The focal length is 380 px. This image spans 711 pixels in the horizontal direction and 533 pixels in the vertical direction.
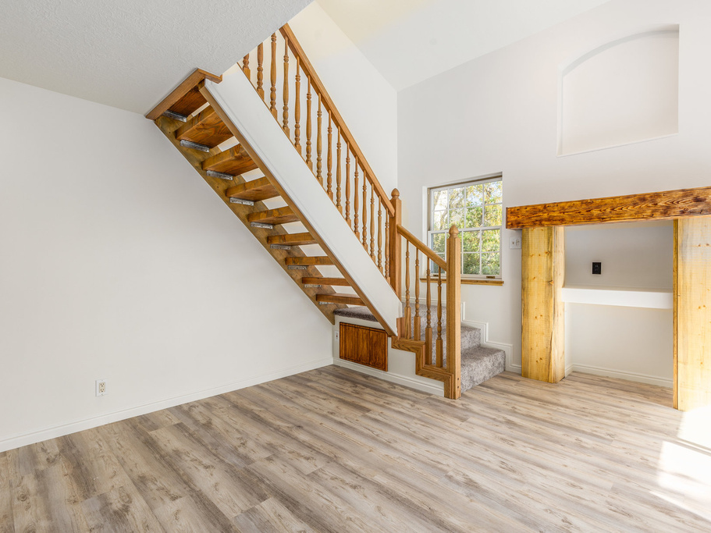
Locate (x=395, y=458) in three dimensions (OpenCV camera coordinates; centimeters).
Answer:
(24, 116, 226)

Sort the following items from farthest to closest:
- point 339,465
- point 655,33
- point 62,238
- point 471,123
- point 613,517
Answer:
point 471,123
point 655,33
point 62,238
point 339,465
point 613,517

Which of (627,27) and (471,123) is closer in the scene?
(627,27)

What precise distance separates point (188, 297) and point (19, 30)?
1.98 meters

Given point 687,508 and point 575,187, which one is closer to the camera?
point 687,508

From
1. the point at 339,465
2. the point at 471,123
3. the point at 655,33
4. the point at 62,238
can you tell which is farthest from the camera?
the point at 471,123

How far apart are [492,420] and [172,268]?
9.18 ft

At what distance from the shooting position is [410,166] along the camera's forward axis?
16.4ft

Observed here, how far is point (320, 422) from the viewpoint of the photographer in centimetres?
279

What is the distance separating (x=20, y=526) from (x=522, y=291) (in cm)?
382

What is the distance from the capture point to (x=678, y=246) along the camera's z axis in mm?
2781

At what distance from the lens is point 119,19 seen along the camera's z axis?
5.94 feet

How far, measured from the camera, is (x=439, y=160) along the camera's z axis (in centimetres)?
460

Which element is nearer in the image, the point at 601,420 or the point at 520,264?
the point at 601,420

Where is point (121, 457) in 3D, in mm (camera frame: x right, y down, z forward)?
(-1430, 1173, 2348)

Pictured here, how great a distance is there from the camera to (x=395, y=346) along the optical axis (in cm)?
360

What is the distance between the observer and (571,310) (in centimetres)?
377

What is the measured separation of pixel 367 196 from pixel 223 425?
2.90 m

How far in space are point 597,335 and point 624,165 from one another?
1641mm

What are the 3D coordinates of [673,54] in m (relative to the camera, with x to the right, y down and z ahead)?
(2.70, -1.80, 3.09)

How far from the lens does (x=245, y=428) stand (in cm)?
272

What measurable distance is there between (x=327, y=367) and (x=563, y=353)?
97.0 inches

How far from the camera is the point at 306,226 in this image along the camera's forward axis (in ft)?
9.34
